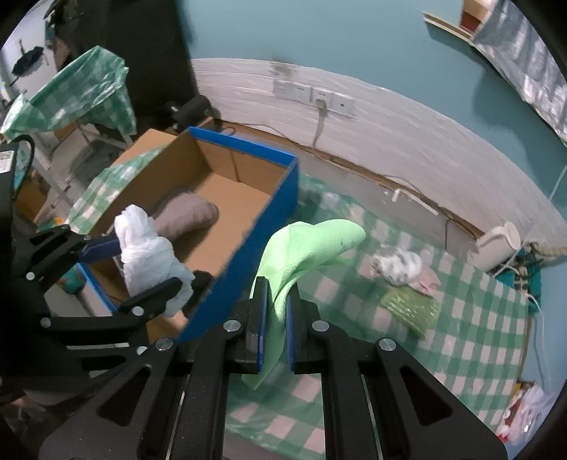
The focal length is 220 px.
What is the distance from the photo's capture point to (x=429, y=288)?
0.260 meters

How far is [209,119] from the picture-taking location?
1.003 metres

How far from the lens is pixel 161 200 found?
0.369m

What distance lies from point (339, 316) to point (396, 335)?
10.4 centimetres

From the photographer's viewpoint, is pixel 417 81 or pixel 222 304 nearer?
pixel 222 304

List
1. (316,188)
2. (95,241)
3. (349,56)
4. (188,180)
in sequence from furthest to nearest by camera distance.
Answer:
(349,56)
(188,180)
(316,188)
(95,241)

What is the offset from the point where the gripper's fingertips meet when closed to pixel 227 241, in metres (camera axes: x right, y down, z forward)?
(-0.077, -0.016, 0.222)

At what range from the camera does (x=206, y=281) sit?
0.281 metres

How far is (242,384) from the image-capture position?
9.06 inches

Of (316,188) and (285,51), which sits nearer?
(316,188)

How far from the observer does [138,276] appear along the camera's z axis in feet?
0.442

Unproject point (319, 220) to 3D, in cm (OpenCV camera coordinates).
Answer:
(7.2, -1.3, 34.4)

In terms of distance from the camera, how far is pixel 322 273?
306mm

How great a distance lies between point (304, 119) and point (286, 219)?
0.670m

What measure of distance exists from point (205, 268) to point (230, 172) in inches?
7.25

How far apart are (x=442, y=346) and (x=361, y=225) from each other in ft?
0.867

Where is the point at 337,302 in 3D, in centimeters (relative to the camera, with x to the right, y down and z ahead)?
(9.0, 10.4, 29.1)

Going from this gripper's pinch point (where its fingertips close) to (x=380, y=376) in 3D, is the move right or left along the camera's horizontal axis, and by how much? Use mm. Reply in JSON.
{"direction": "right", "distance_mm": 34}

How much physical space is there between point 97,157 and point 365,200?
1.673 m

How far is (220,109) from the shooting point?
40.60 inches

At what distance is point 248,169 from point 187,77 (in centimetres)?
93.8

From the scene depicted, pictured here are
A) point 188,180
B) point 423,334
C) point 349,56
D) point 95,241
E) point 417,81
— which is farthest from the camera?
point 349,56

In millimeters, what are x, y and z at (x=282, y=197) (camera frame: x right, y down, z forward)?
(12, -42, 286)

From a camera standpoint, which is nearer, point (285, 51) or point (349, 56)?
point (349, 56)

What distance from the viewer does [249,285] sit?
311mm

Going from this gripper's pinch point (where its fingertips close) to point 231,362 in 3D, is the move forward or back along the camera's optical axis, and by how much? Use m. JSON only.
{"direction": "back", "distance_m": 0.064}

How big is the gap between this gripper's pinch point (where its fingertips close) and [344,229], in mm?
58
